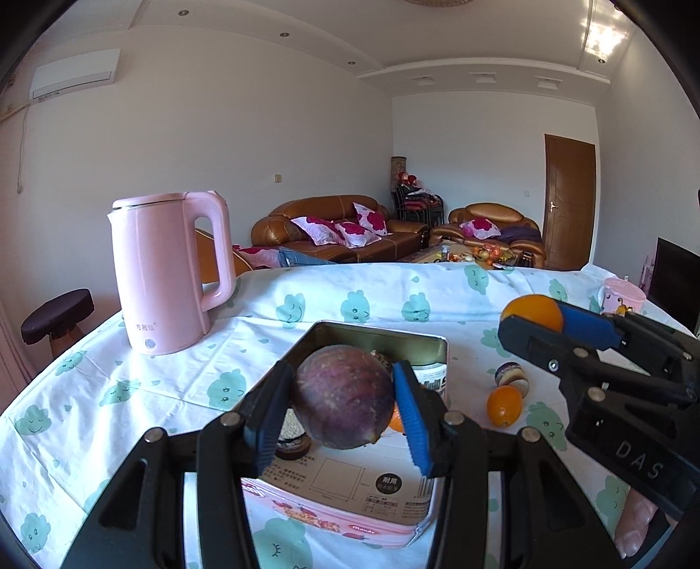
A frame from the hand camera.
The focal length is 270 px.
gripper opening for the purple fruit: 1.7 inches.
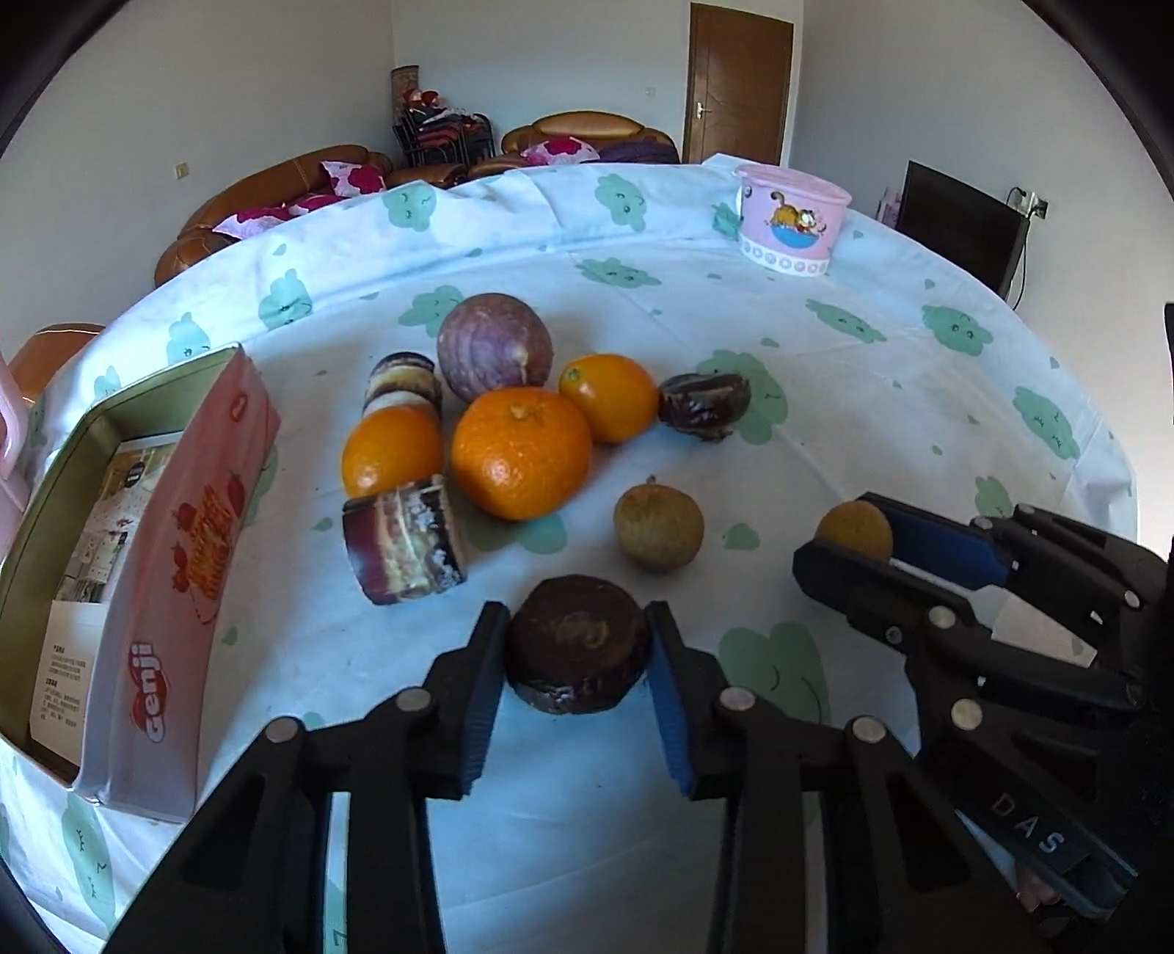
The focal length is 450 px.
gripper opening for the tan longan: 1.1 inches.
